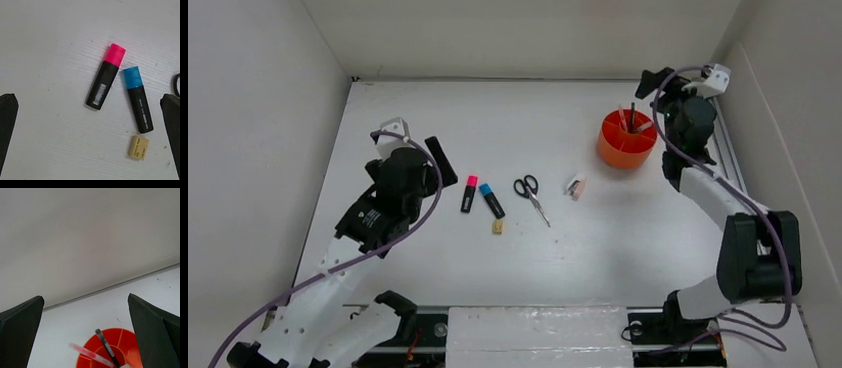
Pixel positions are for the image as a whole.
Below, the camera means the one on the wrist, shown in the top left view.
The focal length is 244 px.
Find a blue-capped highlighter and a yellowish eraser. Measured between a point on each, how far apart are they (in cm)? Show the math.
Blue-capped highlighter: at (137, 107), depth ≈ 37.6 cm
Yellowish eraser: at (138, 148), depth ≈ 36.6 cm
Offset in the image plane ≈ 6.0 cm
Depth offset = 37.6 - 36.6 = 1.0 cm
Total distance = √(offset in the image plane² + depth offset²) = √(6.0² + 1.0²) = 6.1 cm
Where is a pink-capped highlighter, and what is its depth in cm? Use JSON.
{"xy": [105, 76], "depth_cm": 36.8}
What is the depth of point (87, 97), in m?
0.370
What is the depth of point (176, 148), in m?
0.127
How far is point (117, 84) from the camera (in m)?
0.386
